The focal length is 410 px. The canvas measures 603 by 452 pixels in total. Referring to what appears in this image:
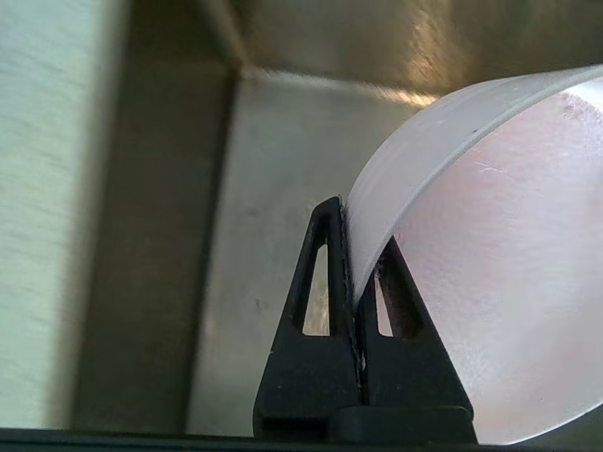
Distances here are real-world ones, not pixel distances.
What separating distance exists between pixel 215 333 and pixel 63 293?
0.241 meters

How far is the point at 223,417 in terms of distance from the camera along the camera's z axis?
399 mm

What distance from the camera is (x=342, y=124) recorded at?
39.4 cm

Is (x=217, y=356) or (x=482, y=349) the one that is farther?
(x=217, y=356)

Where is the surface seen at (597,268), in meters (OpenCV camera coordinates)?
(0.128, 0.018, 0.173)

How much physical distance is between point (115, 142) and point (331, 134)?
23.9 centimetres

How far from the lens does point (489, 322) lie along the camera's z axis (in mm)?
186

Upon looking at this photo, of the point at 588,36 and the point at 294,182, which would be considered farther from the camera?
the point at 294,182

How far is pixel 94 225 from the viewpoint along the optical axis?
18.3 cm

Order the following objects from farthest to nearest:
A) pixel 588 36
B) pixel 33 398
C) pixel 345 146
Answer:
pixel 345 146 → pixel 588 36 → pixel 33 398

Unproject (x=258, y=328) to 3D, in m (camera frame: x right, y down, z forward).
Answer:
(-0.042, 0.100, 0.399)

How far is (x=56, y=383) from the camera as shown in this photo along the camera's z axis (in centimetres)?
17.4

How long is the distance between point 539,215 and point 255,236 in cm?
27.0

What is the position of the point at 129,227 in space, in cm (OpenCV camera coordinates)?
(-9.3, 0.1, 22.1)

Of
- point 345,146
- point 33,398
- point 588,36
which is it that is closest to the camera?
point 33,398

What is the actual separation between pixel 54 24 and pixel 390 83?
0.940 ft

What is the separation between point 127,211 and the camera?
0.710 feet

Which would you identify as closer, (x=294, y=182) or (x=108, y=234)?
(x=108, y=234)

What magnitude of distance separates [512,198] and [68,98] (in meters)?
0.193

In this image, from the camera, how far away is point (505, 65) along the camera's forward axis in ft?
1.049

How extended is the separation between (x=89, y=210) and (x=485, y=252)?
0.177 m

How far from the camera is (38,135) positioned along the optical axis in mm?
172

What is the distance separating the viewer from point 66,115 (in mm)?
173
